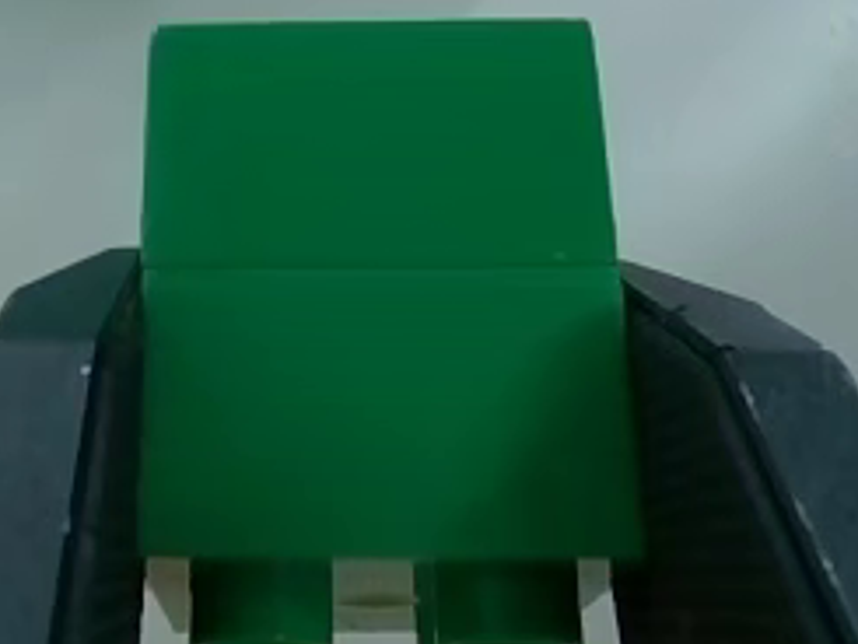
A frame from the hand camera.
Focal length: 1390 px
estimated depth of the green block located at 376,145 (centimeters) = 9.5
